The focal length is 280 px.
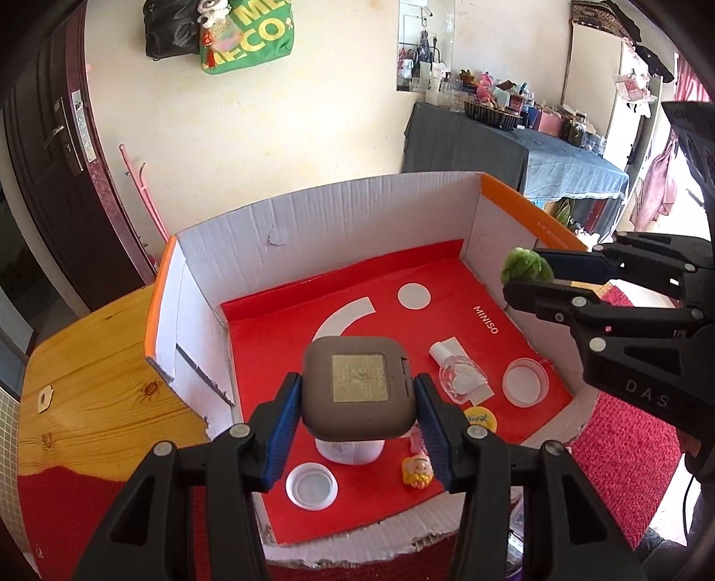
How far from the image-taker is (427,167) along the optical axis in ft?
3.25

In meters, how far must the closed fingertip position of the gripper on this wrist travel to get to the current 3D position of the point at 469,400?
0.10

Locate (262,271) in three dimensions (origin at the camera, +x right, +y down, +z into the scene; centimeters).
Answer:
(-7.5, -3.1, 20.5)

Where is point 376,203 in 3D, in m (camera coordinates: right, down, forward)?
(0.015, -0.083, 0.202)

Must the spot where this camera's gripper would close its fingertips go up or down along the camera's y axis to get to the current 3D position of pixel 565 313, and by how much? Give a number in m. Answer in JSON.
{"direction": "up", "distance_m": 0.033}

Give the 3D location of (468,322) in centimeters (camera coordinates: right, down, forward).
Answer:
(9.6, 1.1, 22.3)

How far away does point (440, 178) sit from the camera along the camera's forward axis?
20.2 centimetres

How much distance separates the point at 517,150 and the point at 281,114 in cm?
80.3

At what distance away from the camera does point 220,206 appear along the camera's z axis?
950 mm

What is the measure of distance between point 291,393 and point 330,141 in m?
1.11

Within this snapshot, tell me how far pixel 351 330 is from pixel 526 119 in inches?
51.63

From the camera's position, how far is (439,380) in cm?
18.9

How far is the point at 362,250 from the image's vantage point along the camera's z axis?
22.8 cm

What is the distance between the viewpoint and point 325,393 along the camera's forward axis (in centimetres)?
10.1

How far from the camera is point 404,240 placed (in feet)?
0.77

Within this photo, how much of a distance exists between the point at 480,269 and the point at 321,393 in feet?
0.70

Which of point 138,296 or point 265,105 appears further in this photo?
point 265,105

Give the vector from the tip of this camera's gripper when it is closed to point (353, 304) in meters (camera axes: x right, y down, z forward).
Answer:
(-0.003, -0.039, 0.107)

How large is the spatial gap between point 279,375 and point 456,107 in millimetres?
1155

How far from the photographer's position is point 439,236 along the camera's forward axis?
0.24 meters

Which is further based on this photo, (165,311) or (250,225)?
(250,225)

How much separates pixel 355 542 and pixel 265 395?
119mm

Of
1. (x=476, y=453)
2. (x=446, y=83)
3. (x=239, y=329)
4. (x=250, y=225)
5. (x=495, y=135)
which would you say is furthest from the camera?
(x=446, y=83)

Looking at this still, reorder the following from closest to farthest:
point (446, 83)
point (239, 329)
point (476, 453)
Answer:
point (476, 453) < point (239, 329) < point (446, 83)

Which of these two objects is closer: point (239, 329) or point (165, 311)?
point (165, 311)

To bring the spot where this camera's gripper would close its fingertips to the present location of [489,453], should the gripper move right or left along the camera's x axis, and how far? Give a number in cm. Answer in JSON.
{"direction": "right", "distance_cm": 3.8}

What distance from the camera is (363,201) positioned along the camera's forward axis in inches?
7.79
